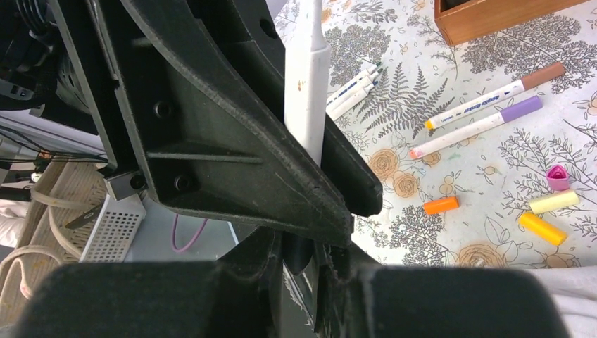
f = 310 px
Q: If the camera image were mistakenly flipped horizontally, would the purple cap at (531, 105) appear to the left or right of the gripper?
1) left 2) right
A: 1
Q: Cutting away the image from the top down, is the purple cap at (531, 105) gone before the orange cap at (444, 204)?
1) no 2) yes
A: 2
